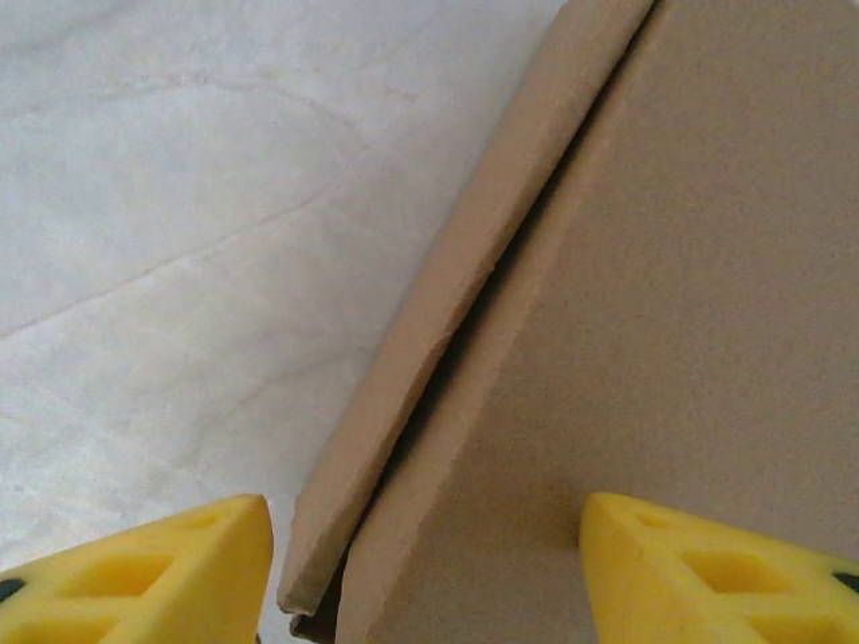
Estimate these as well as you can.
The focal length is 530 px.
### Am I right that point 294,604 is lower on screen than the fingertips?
Yes.

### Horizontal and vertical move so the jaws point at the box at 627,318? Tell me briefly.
Move 0.037 m right and 0.031 m up to align with the box at 627,318.

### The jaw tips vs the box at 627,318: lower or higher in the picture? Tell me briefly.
In the picture, the jaw tips appear lower than the box at 627,318.

